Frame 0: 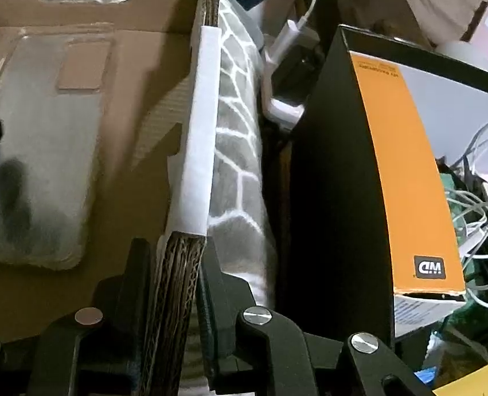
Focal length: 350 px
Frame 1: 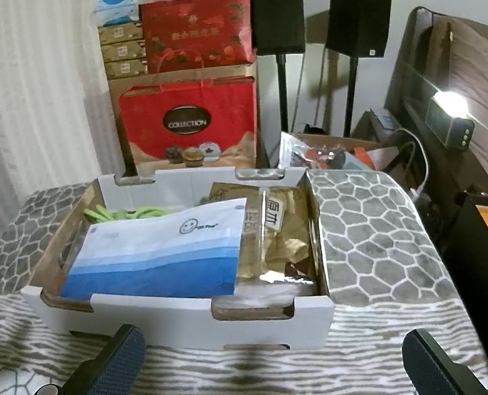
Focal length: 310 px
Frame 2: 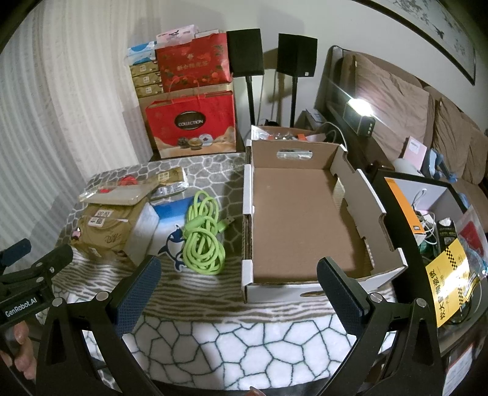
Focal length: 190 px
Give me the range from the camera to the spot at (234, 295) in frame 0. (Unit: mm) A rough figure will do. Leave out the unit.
90
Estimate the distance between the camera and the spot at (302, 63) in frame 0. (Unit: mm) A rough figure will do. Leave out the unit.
444
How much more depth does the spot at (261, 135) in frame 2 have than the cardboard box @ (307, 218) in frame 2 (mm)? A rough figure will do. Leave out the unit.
462
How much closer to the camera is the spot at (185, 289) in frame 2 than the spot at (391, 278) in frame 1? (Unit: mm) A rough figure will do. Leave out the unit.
73
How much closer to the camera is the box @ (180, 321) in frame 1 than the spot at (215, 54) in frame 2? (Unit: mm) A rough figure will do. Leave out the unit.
318
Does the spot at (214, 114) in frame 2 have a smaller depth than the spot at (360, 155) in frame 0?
no
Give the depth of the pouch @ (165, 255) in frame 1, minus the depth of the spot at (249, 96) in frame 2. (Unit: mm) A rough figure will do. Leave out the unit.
-557
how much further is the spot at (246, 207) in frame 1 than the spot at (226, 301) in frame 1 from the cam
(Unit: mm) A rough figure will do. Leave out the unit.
64
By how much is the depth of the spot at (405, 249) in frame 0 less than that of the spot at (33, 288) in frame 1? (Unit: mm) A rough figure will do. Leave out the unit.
89
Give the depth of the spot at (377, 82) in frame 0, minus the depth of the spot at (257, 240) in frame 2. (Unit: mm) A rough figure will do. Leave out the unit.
-70
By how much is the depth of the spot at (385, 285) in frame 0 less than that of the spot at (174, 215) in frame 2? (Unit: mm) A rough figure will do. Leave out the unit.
174
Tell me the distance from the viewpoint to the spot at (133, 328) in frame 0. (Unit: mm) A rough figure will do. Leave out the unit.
74
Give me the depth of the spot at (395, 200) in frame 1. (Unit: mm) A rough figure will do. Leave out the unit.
381
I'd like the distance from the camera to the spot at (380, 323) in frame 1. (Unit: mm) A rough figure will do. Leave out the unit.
232
